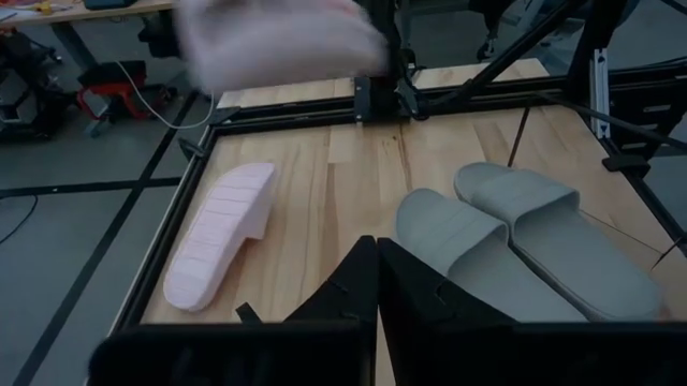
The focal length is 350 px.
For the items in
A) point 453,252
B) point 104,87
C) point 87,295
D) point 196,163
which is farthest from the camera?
point 104,87

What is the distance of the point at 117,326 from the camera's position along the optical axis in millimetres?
464

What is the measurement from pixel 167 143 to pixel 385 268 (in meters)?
2.538

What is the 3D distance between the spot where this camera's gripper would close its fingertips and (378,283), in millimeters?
23

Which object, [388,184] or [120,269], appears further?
[120,269]

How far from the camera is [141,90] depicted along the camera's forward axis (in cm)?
254.1

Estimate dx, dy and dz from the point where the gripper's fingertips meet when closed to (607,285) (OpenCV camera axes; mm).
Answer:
(259, 73, 244)

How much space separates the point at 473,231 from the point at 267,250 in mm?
307

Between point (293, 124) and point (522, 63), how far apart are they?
54.3 cm

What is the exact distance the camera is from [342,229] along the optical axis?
0.543m

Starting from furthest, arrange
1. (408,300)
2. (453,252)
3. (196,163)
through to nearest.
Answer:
(196,163)
(453,252)
(408,300)

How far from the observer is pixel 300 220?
22.36 inches

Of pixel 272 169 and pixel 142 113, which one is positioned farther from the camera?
pixel 142 113

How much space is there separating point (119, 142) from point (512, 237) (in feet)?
8.798

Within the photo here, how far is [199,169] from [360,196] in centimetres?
33.0

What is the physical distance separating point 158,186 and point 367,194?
1819 mm

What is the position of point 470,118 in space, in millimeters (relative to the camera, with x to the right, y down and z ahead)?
(248, -154, 688)

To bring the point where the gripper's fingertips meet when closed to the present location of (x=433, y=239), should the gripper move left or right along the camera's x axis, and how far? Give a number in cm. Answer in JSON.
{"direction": "right", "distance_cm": 9.2}

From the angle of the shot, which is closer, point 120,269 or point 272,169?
point 272,169

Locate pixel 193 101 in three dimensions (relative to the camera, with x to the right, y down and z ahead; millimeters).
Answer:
(-1161, -724, 2641)

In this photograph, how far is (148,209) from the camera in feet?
6.189

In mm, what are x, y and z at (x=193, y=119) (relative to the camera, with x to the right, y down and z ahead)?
(-1079, -544, 2457)

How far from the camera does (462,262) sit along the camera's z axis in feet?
1.266

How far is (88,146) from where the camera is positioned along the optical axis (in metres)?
2.400

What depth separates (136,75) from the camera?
8.069 ft

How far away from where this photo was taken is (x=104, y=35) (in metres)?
2.804

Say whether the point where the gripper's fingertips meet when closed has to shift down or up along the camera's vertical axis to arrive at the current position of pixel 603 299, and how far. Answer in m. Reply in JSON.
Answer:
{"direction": "down", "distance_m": 0.085}
